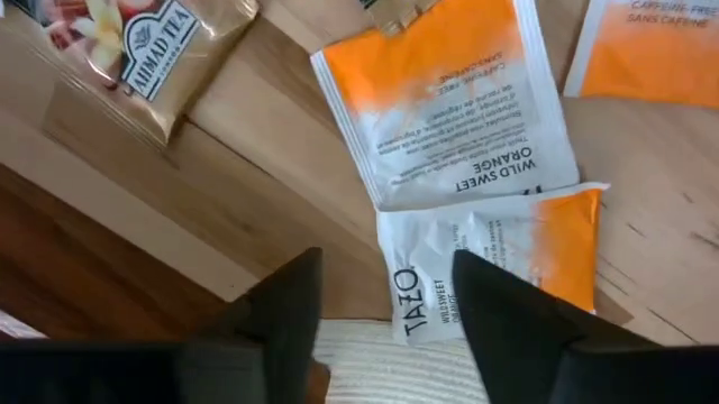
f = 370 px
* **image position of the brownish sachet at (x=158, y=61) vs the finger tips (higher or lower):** higher
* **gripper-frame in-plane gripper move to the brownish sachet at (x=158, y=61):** left 3.1 inches, then up 2.3 inches
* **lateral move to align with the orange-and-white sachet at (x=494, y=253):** right 1.5 inches
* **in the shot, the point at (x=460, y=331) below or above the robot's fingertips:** below
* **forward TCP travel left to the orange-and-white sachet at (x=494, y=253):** 1.0 inches
